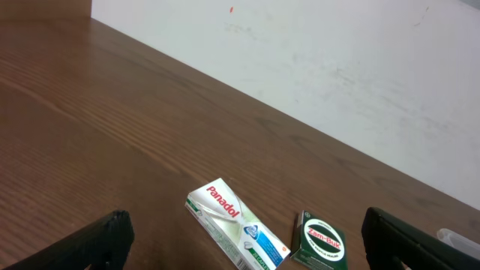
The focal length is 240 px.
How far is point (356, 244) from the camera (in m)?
0.08
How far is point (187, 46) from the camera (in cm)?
60.3
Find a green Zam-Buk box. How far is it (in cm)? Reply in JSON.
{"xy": [319, 252], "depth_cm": 27.9}
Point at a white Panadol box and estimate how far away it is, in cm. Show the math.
Pixel: (256, 250)
Edges: (218, 244), (251, 212)
Apparent size = sqrt((251 - 218)^2 + (244 - 212)^2) = 46 px
Real size: about 4.9 cm
Distance from the camera = focal length * real size / apparent size = 240 * 4.9 / 46 = 25.6 cm
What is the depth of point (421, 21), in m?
0.45
